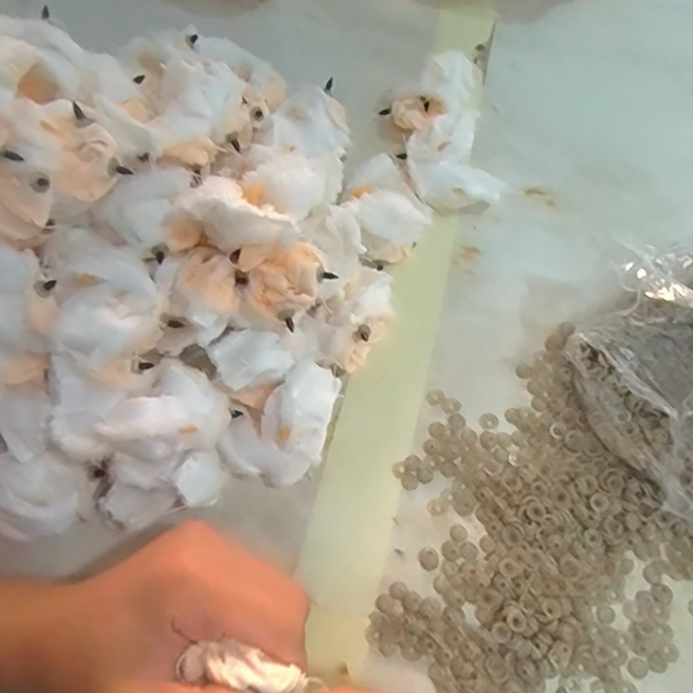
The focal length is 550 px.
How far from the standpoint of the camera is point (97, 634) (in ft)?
0.690

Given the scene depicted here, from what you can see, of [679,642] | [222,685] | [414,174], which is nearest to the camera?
[222,685]

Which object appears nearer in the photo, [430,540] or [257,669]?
[257,669]

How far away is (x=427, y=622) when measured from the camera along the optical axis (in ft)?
0.903

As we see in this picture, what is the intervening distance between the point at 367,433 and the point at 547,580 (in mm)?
116

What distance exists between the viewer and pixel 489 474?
0.300 meters

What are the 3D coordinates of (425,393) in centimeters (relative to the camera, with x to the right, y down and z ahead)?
(4.5, 2.7, 31.8)

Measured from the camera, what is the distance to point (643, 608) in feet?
0.897

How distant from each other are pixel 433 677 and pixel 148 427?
0.595ft

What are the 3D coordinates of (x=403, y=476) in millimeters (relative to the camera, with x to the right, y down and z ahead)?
(31, 71, 303)

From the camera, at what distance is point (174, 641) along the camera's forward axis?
20.6 cm

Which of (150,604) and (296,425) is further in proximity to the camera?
(296,425)

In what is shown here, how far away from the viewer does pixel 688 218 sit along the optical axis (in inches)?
14.04

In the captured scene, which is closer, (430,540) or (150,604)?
(150,604)

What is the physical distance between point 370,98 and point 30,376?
0.285 metres

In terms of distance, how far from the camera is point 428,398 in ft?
1.041

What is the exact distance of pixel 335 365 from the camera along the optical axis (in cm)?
30.0

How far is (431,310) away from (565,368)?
84mm

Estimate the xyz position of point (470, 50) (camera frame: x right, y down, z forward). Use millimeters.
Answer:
(92, -220, 412)

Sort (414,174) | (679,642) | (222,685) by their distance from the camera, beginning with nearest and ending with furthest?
(222,685) < (679,642) < (414,174)

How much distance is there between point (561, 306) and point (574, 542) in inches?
5.38

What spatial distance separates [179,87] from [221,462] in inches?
7.58

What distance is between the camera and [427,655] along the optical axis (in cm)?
27.1
